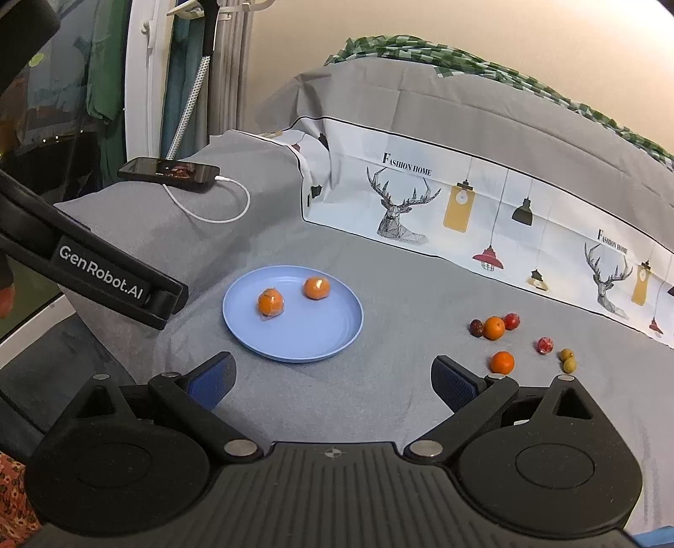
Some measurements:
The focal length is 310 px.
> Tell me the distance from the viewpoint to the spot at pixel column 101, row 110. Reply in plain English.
The range from the camera to the spot at pixel column 101, row 110 is 1012 mm.
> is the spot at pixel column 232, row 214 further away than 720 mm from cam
no
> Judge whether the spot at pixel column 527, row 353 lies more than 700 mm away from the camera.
no
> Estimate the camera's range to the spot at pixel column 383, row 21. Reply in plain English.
The spot at pixel column 383, row 21 has a depth from the camera of 732 mm.
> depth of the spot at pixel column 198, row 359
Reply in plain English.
The distance from the camera to the spot at pixel column 198, row 359 is 372 mm.
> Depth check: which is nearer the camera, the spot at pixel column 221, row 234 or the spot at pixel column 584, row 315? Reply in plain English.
Of the spot at pixel column 221, row 234 and the spot at pixel column 584, row 315, the shallower in depth is the spot at pixel column 221, row 234.
